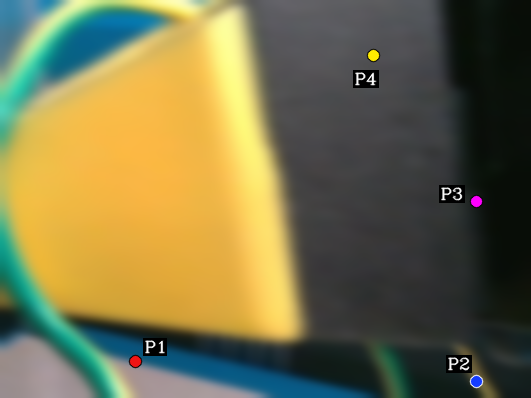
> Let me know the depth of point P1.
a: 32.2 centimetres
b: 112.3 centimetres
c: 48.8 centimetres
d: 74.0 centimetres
d
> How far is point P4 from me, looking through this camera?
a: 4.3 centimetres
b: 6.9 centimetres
b
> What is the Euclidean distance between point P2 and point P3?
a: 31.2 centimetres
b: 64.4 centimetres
b
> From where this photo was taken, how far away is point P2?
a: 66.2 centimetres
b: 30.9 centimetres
a
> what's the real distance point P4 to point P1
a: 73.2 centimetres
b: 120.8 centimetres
a
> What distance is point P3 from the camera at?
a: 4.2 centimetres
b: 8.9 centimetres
b
